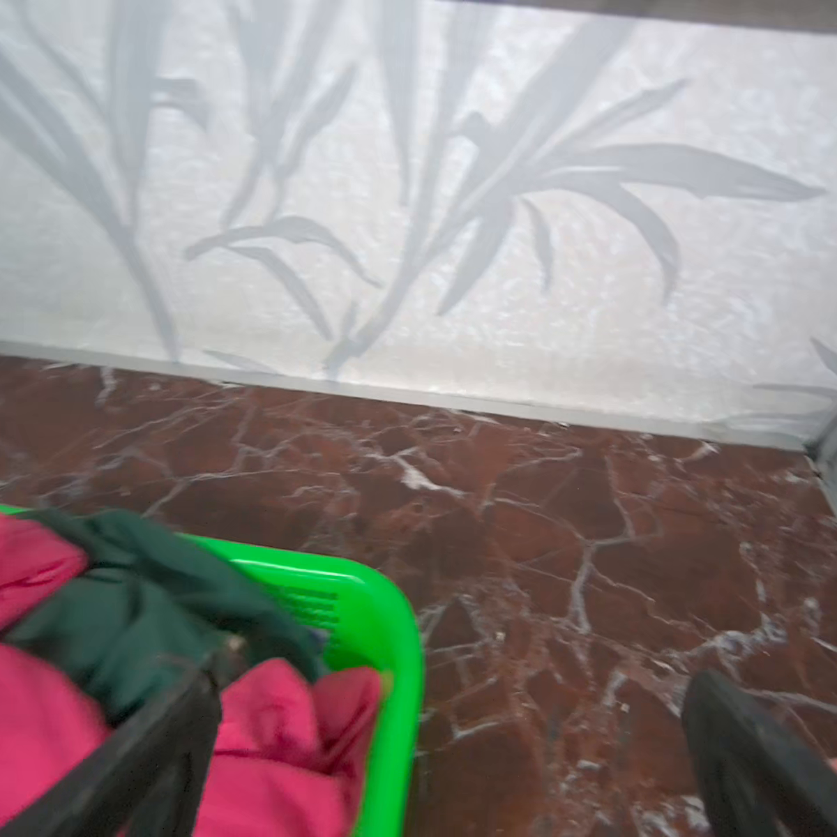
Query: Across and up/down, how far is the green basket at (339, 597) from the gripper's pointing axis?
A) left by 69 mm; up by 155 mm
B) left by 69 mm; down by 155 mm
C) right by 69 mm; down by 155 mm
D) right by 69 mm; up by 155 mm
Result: B)
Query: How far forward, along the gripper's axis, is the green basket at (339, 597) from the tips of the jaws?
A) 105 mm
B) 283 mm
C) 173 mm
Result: C)
